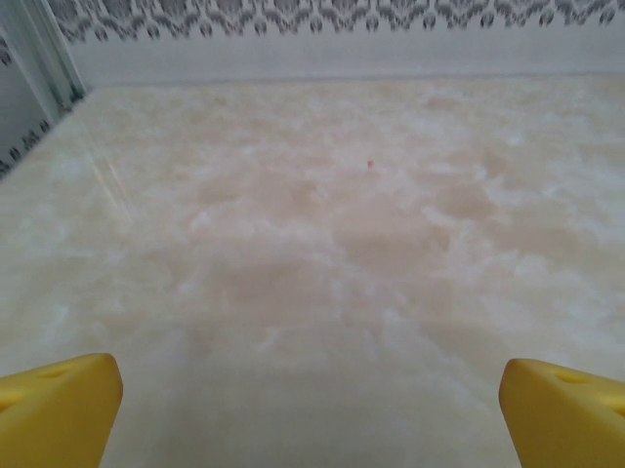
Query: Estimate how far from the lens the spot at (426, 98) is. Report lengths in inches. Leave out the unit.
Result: 14
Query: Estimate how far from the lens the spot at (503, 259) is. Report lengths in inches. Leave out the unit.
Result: 9
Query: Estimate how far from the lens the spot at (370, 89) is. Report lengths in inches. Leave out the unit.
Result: 15
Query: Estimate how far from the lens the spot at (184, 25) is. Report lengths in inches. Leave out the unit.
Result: 16
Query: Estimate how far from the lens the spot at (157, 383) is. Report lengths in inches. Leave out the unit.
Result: 7
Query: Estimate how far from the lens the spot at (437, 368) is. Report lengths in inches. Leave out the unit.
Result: 7
